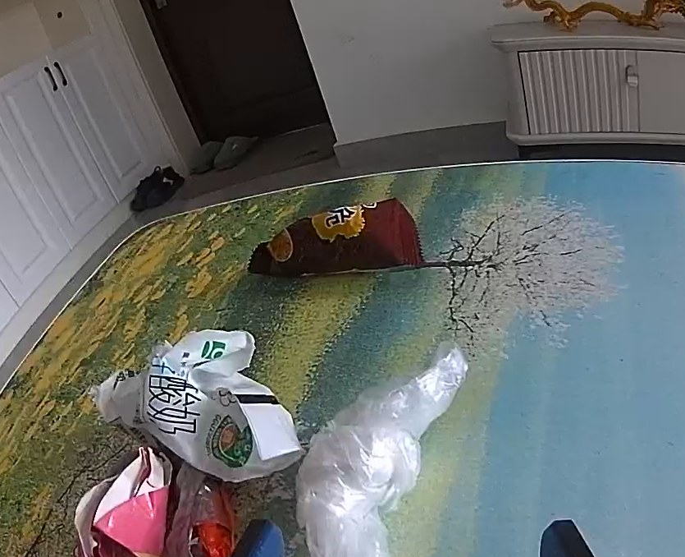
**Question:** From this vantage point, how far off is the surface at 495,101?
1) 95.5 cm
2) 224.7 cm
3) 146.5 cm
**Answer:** 3

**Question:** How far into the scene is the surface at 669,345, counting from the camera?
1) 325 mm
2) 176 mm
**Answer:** 2

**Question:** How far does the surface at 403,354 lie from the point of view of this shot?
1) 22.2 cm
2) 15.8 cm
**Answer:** 1

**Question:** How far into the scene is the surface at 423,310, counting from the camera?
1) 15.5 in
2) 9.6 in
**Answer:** 2

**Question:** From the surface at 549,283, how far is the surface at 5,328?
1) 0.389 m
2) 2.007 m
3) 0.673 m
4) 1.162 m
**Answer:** 2

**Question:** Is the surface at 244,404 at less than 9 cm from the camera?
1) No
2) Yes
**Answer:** 1

